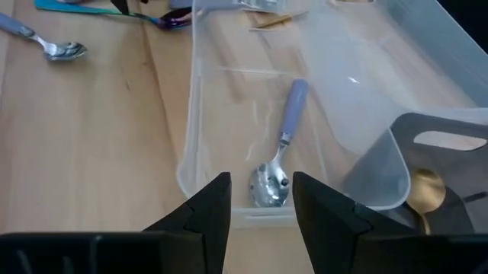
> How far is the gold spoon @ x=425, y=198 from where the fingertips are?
19.2 cm.
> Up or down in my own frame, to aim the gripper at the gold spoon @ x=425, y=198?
Down.
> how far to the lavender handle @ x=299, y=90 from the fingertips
18.8 cm.
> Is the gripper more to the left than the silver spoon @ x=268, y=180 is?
Yes.
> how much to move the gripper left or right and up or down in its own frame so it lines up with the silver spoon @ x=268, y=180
1.2 cm to the right, 5.2 cm down.
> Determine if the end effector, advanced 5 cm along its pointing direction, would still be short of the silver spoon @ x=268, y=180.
Yes.
